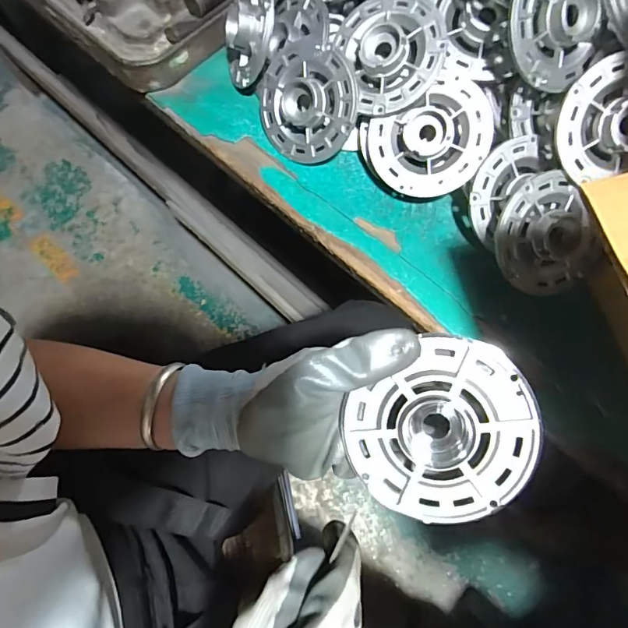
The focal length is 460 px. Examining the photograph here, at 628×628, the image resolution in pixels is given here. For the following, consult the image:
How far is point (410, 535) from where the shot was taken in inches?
39.60

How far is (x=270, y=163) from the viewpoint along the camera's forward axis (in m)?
0.49

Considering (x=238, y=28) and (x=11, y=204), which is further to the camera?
(x=11, y=204)

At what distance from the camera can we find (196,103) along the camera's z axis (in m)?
0.52

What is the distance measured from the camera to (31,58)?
109.5 cm

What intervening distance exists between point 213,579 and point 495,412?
0.32 metres

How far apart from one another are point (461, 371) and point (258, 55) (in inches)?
15.12

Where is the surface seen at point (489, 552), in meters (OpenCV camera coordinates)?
(0.393, 0.535, 1.026)

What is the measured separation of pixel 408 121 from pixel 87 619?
1.499 ft

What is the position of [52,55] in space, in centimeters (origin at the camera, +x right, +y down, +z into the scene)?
(-73.4, -72.5, 128.6)

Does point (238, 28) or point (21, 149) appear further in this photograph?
point (21, 149)

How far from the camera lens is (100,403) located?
0.952ft

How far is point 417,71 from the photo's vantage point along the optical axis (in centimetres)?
41.6

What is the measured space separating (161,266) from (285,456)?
39.98 inches

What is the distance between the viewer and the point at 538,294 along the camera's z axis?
1.417 feet

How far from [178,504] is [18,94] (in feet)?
4.91

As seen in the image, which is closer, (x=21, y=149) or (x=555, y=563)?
(x=555, y=563)

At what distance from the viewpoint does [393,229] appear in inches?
18.26

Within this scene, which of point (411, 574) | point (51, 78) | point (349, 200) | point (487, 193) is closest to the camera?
point (487, 193)

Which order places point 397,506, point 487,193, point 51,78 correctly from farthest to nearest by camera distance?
point 51,78 > point 487,193 > point 397,506

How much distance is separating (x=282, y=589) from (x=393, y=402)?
0.404 ft

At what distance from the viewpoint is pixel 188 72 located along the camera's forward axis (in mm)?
519

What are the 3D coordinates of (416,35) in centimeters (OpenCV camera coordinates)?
(9.4, -25.6, 42.1)
